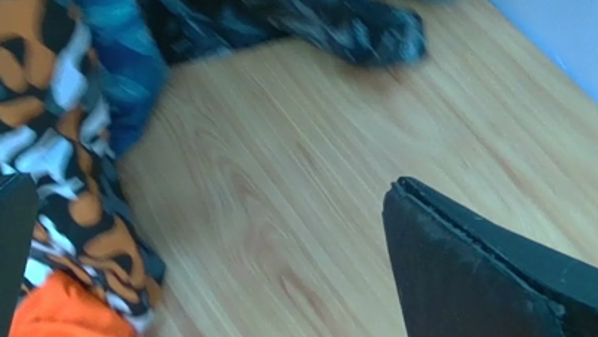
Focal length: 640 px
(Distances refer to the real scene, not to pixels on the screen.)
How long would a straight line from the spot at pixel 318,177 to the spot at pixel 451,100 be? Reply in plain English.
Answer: Between the spot at pixel 318,177 and the spot at pixel 451,100, the distance is 15.5 cm.
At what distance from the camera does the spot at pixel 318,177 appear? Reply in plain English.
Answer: As far as I can tell, the spot at pixel 318,177 is 60.3 cm from the camera.
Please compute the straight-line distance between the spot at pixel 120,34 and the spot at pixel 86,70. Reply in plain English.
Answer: The actual distance between the spot at pixel 120,34 and the spot at pixel 86,70 is close to 6.3 cm.
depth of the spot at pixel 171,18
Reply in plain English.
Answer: As far as I can tell, the spot at pixel 171,18 is 62.2 cm from the camera.
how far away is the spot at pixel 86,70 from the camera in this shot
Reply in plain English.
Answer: The distance from the camera to the spot at pixel 86,70 comes out to 38.6 cm.
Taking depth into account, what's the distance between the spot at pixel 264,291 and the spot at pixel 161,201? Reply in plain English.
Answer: The estimated distance from the spot at pixel 161,201 to the spot at pixel 264,291 is 12.3 cm.
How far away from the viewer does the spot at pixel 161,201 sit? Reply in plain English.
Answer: The depth of the spot at pixel 161,201 is 57.9 cm.
